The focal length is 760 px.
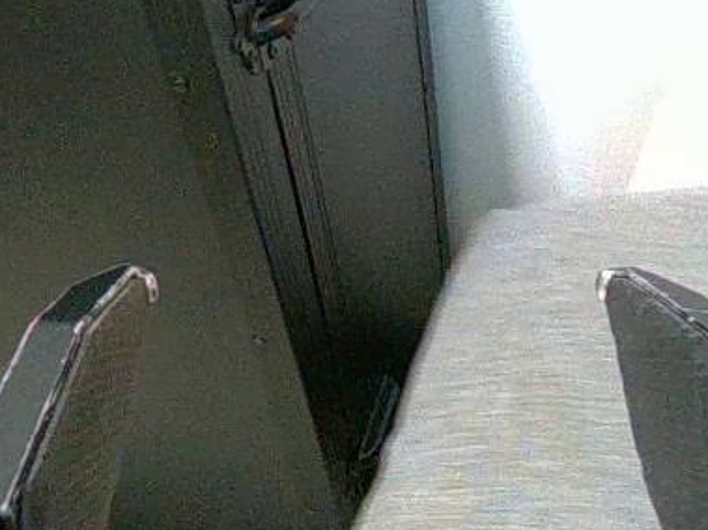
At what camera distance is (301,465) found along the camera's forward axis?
0.489 metres

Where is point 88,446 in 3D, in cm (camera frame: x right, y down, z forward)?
(-2.9, 2.0, 8.3)

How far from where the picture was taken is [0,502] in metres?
0.066

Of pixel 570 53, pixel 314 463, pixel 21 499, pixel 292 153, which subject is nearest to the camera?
pixel 21 499

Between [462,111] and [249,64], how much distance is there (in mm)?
393

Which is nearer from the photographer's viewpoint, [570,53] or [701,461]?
[701,461]

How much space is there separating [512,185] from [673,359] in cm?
65.2

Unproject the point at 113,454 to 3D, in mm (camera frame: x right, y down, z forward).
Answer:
(-29, 23, 92)

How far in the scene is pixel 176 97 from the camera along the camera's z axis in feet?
1.060

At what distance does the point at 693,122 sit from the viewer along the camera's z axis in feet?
2.011

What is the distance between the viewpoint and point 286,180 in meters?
0.385

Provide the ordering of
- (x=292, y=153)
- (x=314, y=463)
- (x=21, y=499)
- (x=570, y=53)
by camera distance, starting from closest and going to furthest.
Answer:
(x=21, y=499)
(x=292, y=153)
(x=314, y=463)
(x=570, y=53)

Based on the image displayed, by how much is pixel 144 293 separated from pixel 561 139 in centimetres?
61.6

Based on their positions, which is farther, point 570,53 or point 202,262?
point 570,53

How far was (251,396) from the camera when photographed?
45.6cm

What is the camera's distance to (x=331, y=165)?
43.6 cm

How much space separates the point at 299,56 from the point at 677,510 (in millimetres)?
328

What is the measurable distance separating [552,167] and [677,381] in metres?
0.631

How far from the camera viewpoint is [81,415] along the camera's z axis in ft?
0.264

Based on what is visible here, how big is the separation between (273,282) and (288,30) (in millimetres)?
124

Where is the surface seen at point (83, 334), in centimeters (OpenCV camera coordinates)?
(-3.0, 0.8, 8.4)

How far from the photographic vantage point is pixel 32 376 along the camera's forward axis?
0.257 ft
